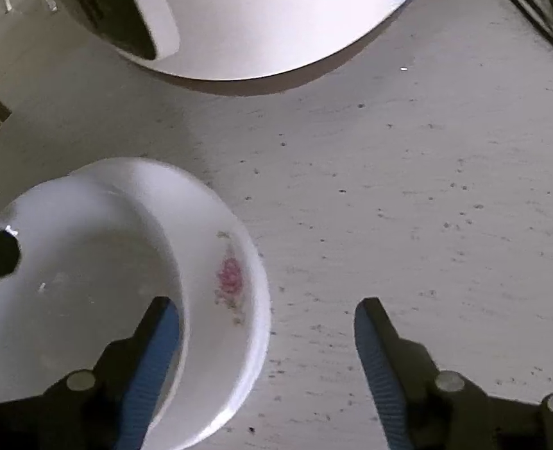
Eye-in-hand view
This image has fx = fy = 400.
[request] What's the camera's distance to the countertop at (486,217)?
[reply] 8.1 inches
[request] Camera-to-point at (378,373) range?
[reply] 3.8 inches
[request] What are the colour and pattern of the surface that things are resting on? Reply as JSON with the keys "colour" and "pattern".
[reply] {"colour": "grey", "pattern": "dark speckles"}
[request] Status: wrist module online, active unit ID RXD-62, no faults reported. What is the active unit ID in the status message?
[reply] RXD-62
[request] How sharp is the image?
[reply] It is somewhat soft and grainy, with fine detail smeared.
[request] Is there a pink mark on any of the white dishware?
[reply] Yes, there is.
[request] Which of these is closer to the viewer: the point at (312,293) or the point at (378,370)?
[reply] the point at (378,370)
